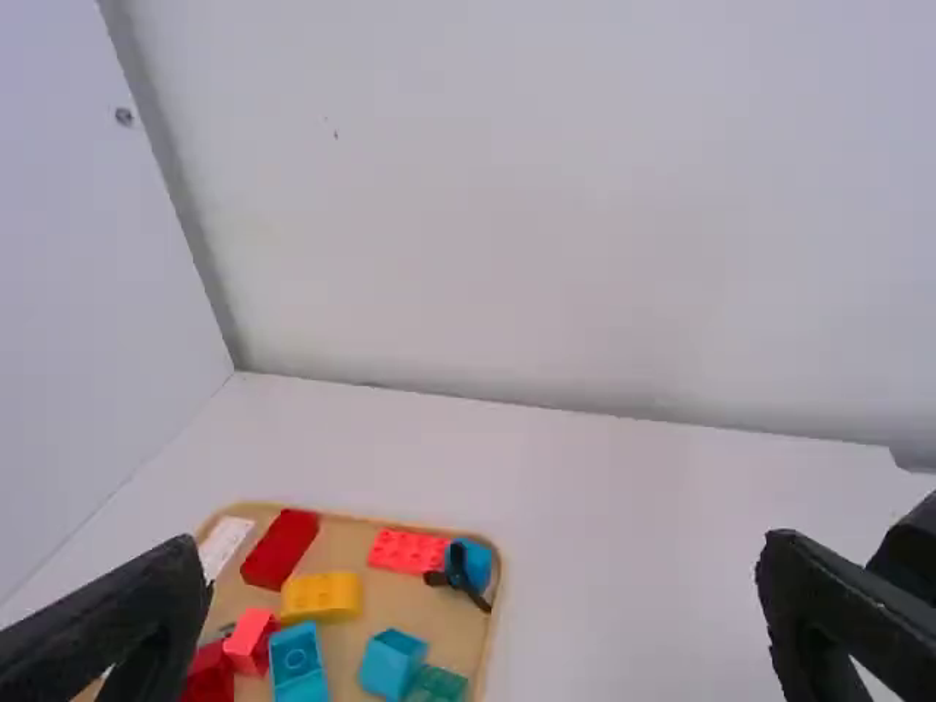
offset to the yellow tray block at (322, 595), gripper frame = Left 11.7 cm, down 27.1 cm, forward 22.9 cm.
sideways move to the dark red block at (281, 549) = Left 16.1 cm.
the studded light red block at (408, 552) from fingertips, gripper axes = Left 5.8 cm, down 27.1 cm, forward 27.3 cm.
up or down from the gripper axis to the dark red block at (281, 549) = Down.
